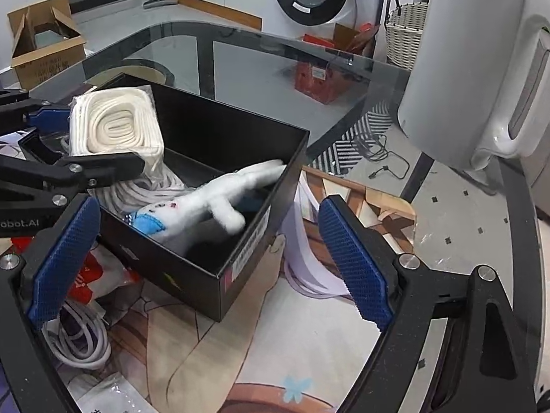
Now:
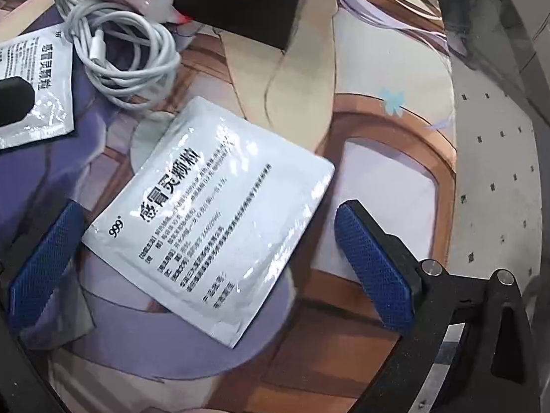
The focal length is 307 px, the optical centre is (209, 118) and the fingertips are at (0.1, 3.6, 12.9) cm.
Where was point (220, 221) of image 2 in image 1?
out of view
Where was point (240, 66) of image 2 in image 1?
[158, 347]
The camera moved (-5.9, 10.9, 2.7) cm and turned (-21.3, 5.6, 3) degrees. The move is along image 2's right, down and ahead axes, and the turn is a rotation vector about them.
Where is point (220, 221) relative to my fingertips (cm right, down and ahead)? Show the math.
Match in image 1: out of view, so can't triangulate
Depth by eye ≈ 11.1 cm
Right of the camera ≈ 0.4 cm
Down from the camera ≈ 3.9 cm
Offset = (right, down, depth) - fingertips = (0.4, 3.9, 11.1) - (0.1, 3.6, 12.9) = (0.3, 0.3, -1.8) cm
If I closed now, would that point be between the fingertips? yes
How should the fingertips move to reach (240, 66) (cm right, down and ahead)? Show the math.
Match in image 1: (158, 347)
Lens distortion: too large to triangulate
Depth by eye ≈ 15.9 cm
Right of the camera = (x - centre x) · depth / focal length = (240 - 209) · 15.9 / 307 = 1.6 cm
Down from the camera = (y - centre y) · depth / focal length = (66 - 118) · 15.9 / 307 = -2.7 cm
Offset = (right, down, depth) - fingertips = (1.6, -2.7, 15.9) - (0.1, 3.6, 12.9) = (1.5, -6.3, 3.0) cm
If I closed now, would that point be between the fingertips? no
